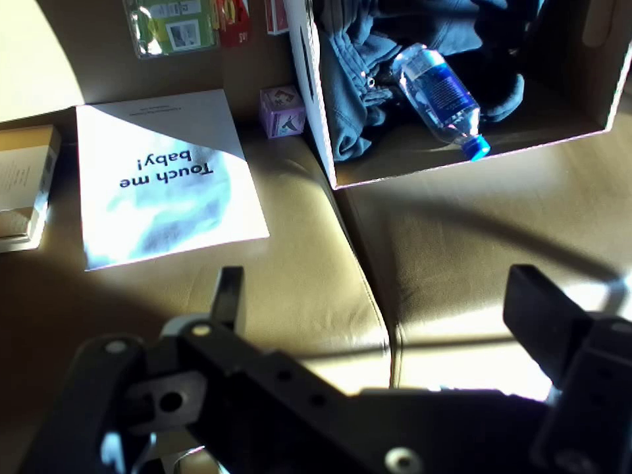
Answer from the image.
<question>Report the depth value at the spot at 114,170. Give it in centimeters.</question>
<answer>66.7</answer>
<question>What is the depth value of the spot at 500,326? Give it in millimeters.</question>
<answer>638</answer>
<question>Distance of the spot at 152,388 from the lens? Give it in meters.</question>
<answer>0.109</answer>
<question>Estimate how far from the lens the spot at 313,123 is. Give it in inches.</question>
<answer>27.8</answer>
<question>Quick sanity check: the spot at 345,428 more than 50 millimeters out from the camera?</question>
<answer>Yes.</answer>
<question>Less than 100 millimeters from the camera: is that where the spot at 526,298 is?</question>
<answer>No.</answer>
